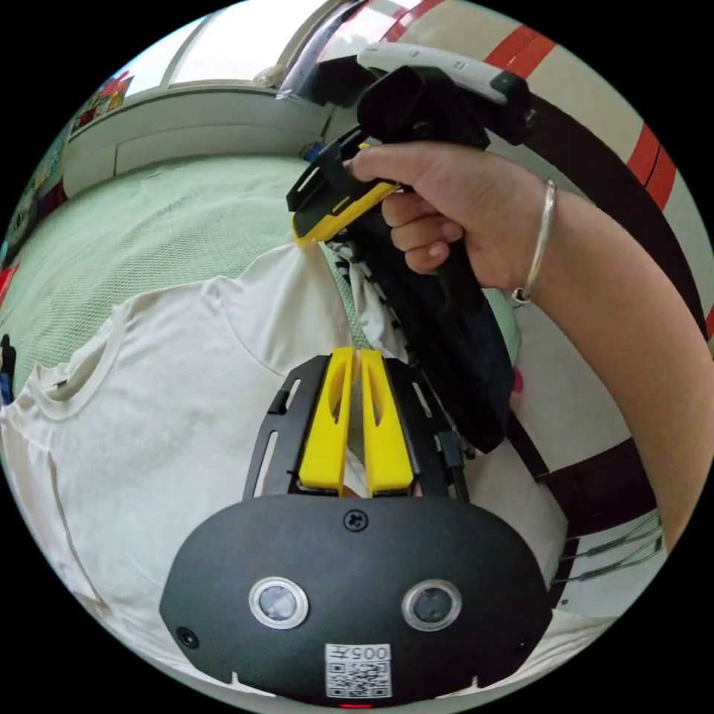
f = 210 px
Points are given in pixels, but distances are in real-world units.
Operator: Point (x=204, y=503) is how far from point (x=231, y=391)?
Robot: 10.4 cm.
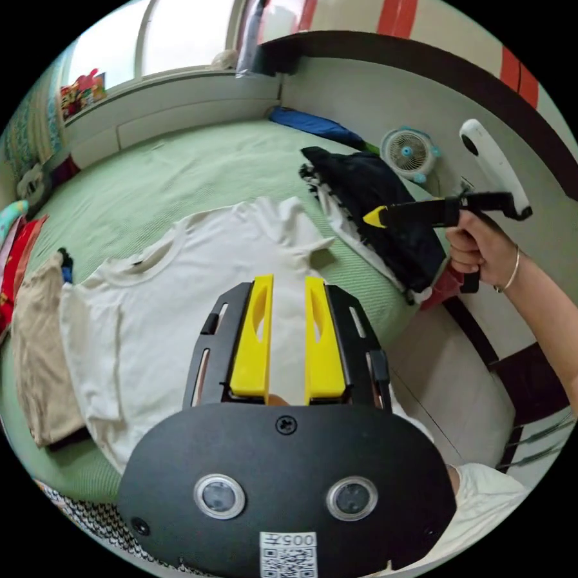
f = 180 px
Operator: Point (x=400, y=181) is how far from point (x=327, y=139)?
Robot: 69.9 cm.
